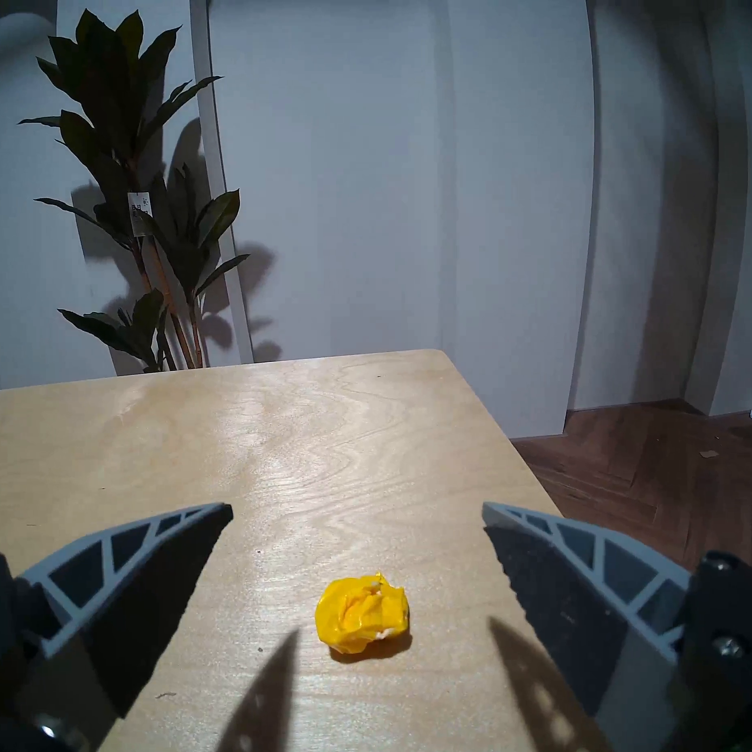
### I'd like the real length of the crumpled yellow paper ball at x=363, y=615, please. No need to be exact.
about 4 cm

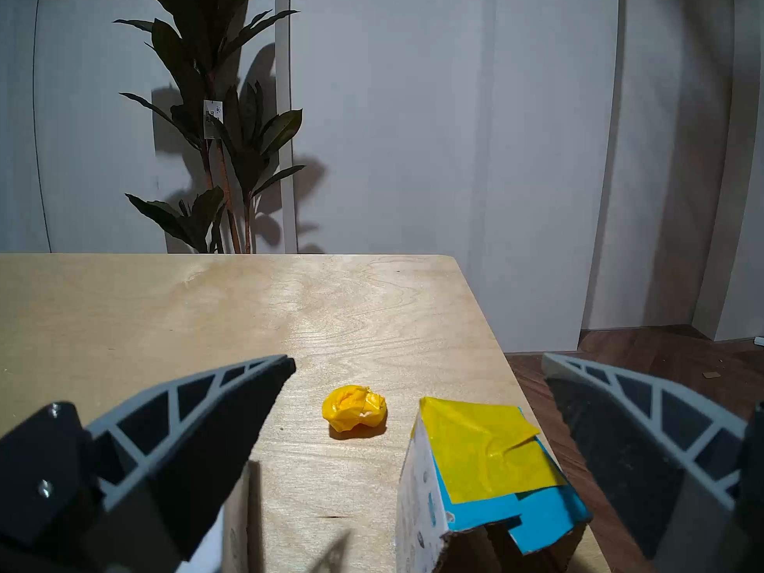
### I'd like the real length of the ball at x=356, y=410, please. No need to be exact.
about 4 cm

